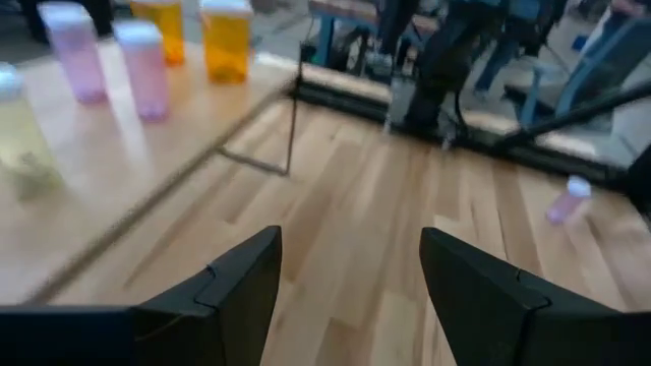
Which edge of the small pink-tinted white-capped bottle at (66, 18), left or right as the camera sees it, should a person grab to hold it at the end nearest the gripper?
right

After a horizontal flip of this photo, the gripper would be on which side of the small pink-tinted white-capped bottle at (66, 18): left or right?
left

